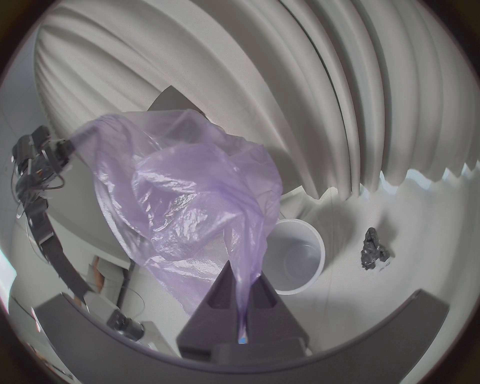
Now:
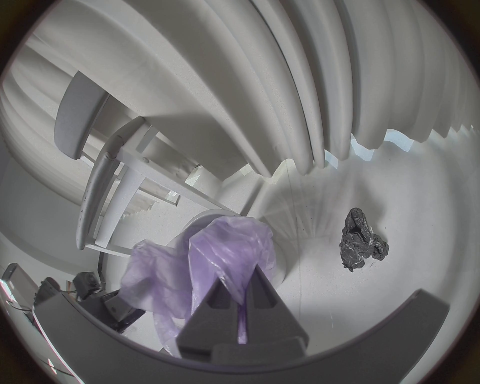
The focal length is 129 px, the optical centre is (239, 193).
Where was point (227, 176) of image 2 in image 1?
[283, 194]
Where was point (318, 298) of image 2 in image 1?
[342, 290]
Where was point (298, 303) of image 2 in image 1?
[327, 293]
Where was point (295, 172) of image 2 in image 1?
[337, 198]
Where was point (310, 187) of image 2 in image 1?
[346, 210]
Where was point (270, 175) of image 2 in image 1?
[318, 197]
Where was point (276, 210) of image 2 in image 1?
[320, 224]
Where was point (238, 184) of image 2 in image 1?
[291, 201]
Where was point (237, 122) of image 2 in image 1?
[307, 163]
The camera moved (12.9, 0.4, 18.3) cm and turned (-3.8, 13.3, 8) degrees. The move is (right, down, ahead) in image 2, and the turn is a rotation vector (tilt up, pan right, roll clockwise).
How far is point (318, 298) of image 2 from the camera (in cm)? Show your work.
In image 1: (342, 290)
Lens distortion: too large to triangulate
Depth by eye ≈ 25.3 cm
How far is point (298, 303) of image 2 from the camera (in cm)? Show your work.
In image 1: (327, 293)
Lens distortion: too large to triangulate
Depth by eye ≈ 27.1 cm
